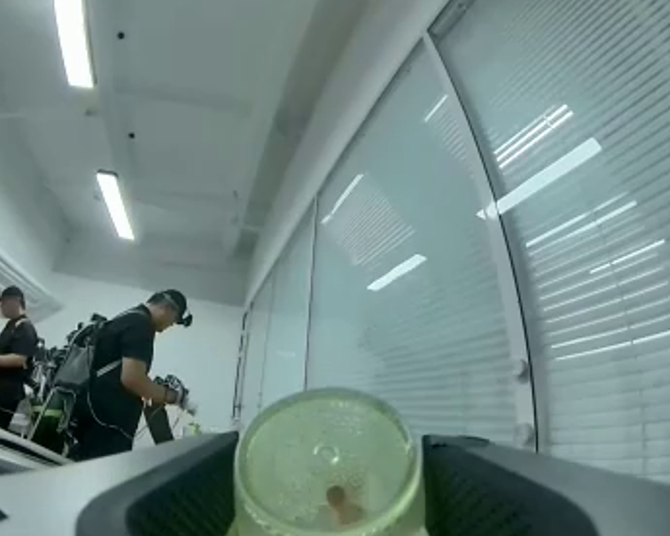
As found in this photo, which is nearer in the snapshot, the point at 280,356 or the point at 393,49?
the point at 393,49

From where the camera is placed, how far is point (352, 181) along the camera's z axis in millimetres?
1358

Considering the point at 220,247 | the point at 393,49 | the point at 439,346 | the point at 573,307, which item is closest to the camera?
the point at 573,307

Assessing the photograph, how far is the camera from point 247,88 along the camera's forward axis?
7.216ft

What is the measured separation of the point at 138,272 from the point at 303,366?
3714mm

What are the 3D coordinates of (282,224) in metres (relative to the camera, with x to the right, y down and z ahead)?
(-0.467, -0.394, 2.597)

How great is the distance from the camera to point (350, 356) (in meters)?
1.019

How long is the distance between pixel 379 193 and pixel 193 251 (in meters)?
4.019

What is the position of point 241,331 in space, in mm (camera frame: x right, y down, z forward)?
(-1382, 926, 4159)

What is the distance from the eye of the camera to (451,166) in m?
0.733

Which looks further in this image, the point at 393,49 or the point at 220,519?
the point at 393,49

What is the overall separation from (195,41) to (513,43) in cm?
222.3

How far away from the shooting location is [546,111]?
0.488 metres

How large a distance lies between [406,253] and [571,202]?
0.471 meters

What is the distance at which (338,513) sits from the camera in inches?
2.67

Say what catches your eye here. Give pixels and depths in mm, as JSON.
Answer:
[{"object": "cup", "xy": [327, 515], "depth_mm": 68}]

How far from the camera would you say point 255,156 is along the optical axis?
277.6 cm

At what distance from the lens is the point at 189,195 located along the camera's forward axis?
131.72 inches
